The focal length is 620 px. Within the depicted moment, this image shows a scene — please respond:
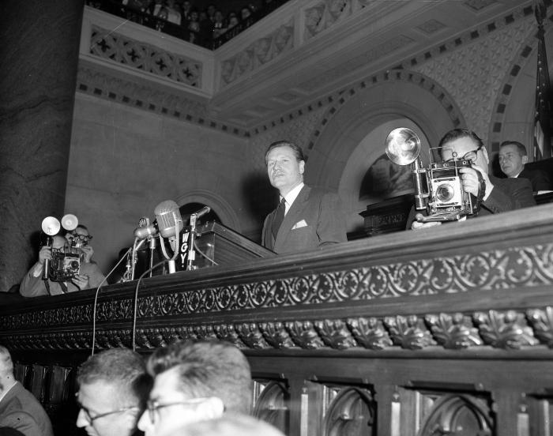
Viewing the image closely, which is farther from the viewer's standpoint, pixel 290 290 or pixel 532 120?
pixel 532 120

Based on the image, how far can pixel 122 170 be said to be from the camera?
33.1 feet

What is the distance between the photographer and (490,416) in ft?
5.28

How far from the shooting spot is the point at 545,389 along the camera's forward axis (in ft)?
4.77

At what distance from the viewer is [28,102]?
6.12 m

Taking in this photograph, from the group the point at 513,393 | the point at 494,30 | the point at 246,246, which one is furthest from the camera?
the point at 494,30

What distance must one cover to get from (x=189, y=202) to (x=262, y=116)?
197cm

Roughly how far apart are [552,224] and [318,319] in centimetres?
80

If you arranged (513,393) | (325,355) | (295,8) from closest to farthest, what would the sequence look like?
(513,393) → (325,355) → (295,8)

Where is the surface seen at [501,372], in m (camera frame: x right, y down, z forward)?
(0.56, 0.38, 1.55)

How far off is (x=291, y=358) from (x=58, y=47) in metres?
5.38

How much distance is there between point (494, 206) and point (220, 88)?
843 centimetres

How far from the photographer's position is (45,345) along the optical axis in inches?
143

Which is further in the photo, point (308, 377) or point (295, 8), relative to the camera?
point (295, 8)

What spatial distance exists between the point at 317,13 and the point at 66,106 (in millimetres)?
4329

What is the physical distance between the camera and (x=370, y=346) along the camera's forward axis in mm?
1833

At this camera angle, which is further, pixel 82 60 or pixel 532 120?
pixel 82 60

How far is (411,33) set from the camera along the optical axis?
8.02 meters

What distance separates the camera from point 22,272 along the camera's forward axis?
18.9 feet

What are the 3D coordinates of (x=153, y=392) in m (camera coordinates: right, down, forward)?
(-0.28, 0.40, 1.44)

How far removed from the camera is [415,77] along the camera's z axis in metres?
8.52

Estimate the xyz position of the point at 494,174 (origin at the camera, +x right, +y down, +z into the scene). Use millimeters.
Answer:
(2573, -518, 7379)

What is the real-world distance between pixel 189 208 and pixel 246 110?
2.06 metres
